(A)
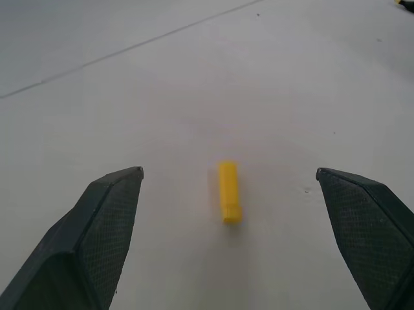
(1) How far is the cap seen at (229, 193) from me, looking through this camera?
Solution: 13.4 cm
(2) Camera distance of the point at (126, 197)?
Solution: 8.3 cm
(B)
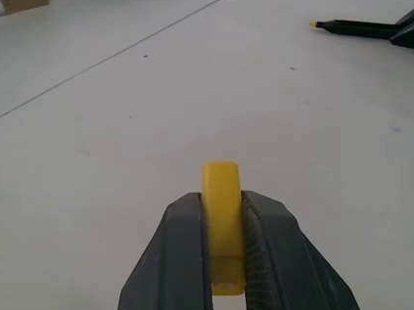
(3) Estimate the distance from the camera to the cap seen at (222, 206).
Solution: 9.1 cm
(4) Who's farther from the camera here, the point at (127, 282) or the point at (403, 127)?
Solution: the point at (403, 127)
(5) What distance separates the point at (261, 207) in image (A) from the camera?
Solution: 13.7 cm
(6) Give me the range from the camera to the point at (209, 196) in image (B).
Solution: 9.2 cm
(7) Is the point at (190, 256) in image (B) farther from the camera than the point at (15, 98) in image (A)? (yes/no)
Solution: no
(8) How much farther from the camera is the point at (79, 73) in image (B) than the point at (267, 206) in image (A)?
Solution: 16.0 cm
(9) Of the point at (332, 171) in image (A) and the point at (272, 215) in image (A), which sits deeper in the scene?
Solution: the point at (272, 215) in image (A)
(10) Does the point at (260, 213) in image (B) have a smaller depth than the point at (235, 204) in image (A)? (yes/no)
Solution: yes
